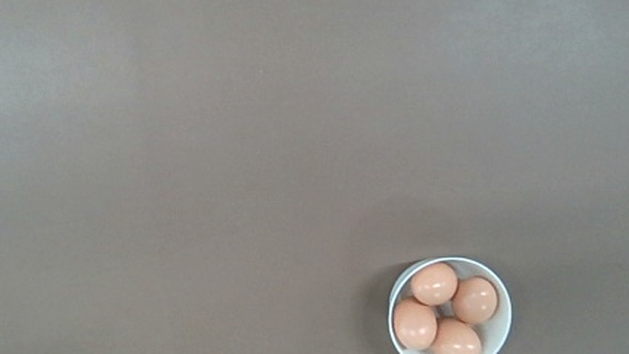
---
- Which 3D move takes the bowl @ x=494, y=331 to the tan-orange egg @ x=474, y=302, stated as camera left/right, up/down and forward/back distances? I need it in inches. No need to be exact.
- left by 1 inch, then up by 1 inch, then back by 0 inches
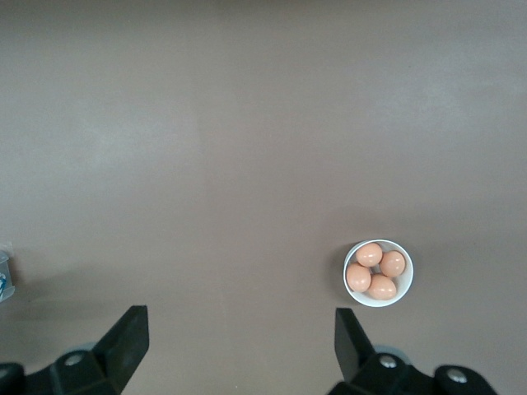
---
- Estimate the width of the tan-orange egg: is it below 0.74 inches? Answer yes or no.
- no
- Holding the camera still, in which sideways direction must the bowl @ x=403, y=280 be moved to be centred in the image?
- left
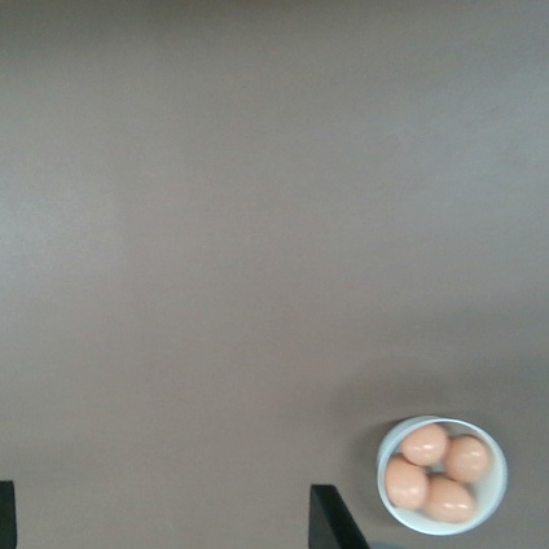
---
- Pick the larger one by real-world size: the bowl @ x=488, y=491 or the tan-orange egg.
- the bowl
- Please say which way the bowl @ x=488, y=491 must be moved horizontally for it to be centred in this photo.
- left
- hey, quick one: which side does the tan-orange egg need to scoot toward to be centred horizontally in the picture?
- left
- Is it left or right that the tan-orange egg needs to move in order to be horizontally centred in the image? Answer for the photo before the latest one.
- left
